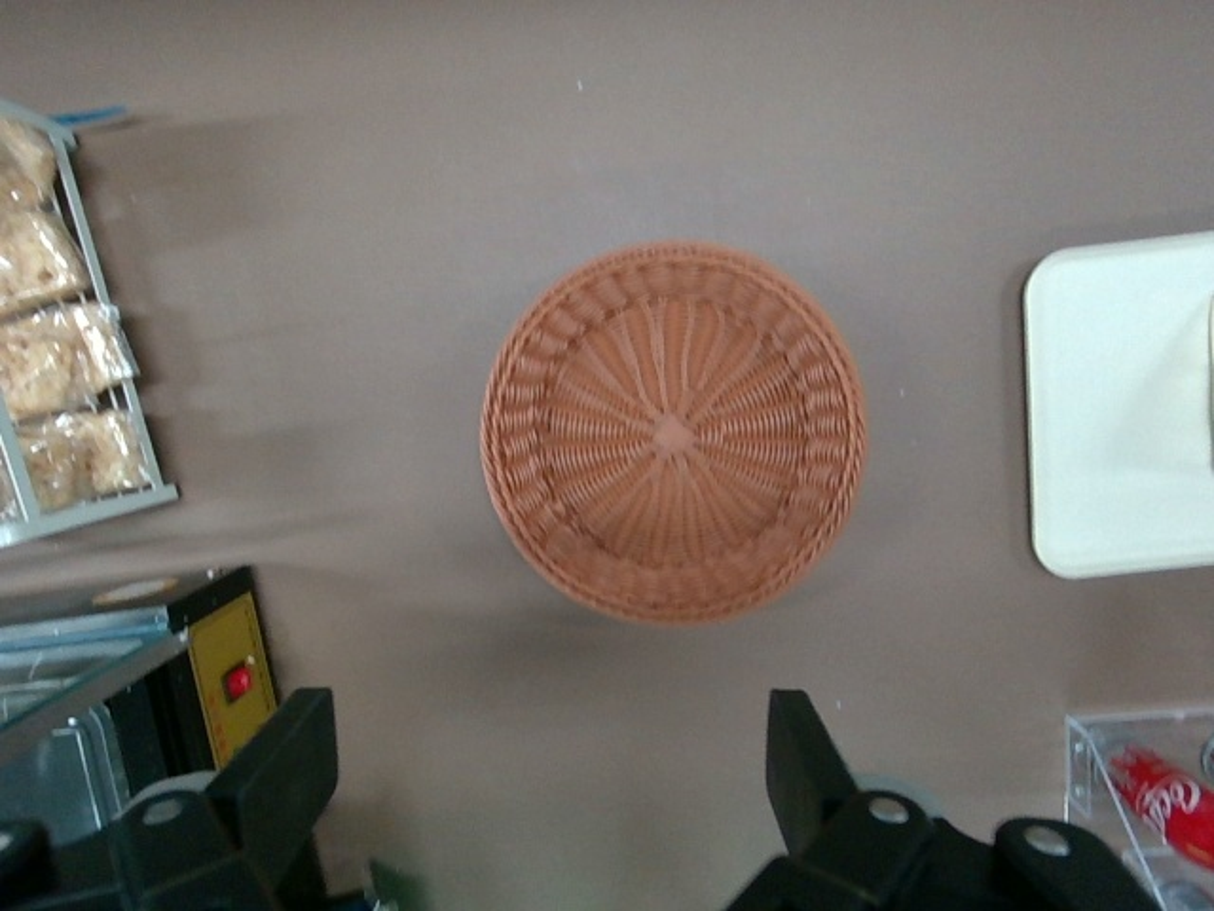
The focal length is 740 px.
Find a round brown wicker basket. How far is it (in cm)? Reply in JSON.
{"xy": [672, 426], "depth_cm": 60.3}
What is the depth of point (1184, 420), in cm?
59.4
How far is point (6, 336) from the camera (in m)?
0.57
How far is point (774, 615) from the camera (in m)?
0.64
